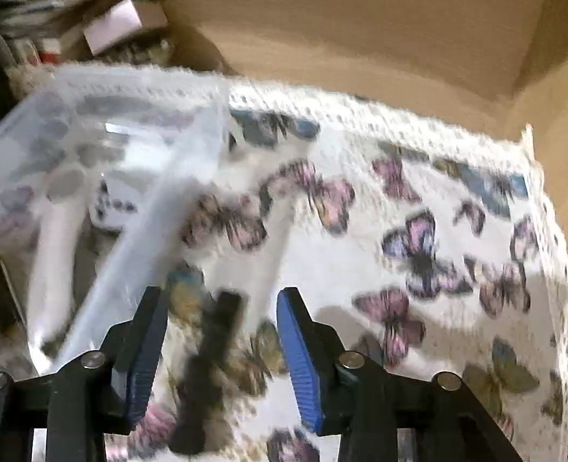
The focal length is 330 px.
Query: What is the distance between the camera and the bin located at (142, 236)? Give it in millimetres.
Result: 155mm.
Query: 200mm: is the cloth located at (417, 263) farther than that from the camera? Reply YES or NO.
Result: YES
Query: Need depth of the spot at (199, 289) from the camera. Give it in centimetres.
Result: Somewhere near 20.6cm.
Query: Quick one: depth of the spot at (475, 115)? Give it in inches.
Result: It's about 14.0in away.
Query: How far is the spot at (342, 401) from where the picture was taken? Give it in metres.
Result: 0.072m.
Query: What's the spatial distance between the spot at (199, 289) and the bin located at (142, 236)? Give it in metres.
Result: Roughly 0.064m.
